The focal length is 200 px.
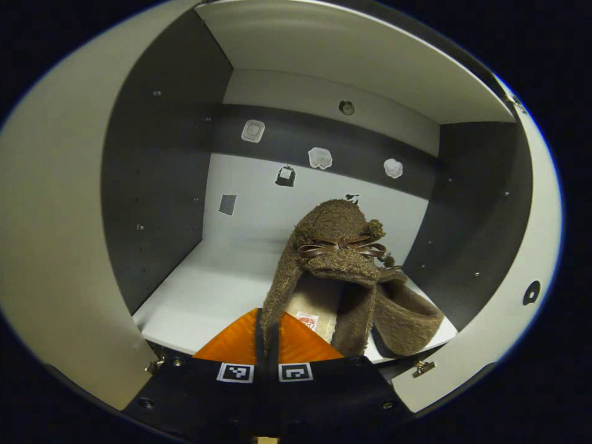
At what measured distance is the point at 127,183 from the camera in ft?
0.391

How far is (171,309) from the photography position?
0.614 feet

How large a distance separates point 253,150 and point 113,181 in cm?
25.7

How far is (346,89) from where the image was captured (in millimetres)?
294

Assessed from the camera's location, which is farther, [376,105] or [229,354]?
[376,105]

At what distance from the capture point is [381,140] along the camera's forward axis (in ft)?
1.108

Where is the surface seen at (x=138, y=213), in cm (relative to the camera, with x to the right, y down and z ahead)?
(-15.0, -1.0, 14.5)

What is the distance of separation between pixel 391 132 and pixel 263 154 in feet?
0.878

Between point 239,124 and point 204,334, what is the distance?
0.370m

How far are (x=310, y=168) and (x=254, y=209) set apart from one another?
0.137 m

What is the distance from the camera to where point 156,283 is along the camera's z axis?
8.04 inches

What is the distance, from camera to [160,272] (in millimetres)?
210

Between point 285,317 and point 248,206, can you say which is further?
point 248,206

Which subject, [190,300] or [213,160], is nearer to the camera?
[190,300]

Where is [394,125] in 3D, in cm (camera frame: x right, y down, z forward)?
(21.4, -22.4, 32.8)

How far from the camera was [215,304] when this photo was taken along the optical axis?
229mm

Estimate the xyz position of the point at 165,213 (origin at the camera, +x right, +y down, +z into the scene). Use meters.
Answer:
(-0.158, -0.012, 0.202)

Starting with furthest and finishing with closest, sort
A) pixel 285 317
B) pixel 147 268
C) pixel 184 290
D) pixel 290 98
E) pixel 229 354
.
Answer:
pixel 290 98 > pixel 184 290 > pixel 147 268 > pixel 285 317 > pixel 229 354

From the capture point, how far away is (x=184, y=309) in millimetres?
197

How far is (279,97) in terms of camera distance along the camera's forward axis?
29.2cm

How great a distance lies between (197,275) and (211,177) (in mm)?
201

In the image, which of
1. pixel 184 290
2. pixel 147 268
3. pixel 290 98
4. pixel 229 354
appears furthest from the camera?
pixel 290 98

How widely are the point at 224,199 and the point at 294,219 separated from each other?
5.55 inches
